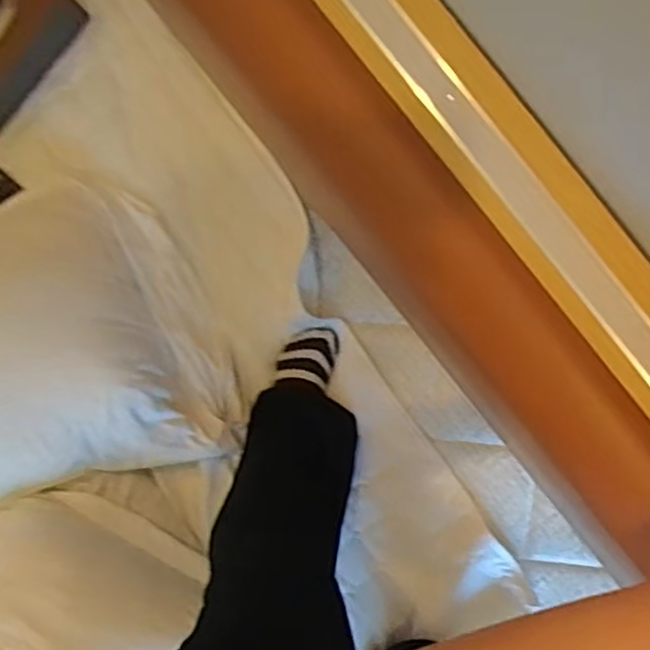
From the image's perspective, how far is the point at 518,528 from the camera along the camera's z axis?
101.8 centimetres

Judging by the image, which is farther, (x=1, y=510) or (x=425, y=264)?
(x=1, y=510)

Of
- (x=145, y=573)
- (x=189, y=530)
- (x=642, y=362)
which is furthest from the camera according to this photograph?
(x=189, y=530)

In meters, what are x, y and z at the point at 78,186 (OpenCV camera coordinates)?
(-0.376, -0.208, 1.194)

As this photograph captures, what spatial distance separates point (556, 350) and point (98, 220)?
35.94 inches

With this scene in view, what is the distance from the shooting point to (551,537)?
1.01 metres

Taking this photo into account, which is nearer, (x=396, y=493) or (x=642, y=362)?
(x=642, y=362)

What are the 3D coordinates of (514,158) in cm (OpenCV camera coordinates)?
(12.3, -10.5, 43.6)

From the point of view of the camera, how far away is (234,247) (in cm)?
116.5

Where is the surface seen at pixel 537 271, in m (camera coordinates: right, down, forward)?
(0.139, -0.035, 0.432)

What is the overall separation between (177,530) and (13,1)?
83.7 centimetres

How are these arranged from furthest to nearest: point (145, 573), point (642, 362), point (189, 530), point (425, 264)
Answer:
1. point (189, 530)
2. point (145, 573)
3. point (425, 264)
4. point (642, 362)

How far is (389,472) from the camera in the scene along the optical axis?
1.07 m

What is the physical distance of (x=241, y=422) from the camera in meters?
1.14

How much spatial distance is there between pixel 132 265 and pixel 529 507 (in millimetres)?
736

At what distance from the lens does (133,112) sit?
118.8 centimetres

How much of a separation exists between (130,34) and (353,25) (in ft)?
2.71

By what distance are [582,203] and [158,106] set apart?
89.0cm

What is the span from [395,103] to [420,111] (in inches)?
0.70

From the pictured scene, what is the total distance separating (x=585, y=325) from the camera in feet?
1.38

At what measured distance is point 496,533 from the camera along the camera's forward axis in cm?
101.6

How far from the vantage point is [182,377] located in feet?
3.71

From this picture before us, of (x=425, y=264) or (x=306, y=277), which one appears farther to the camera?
(x=306, y=277)
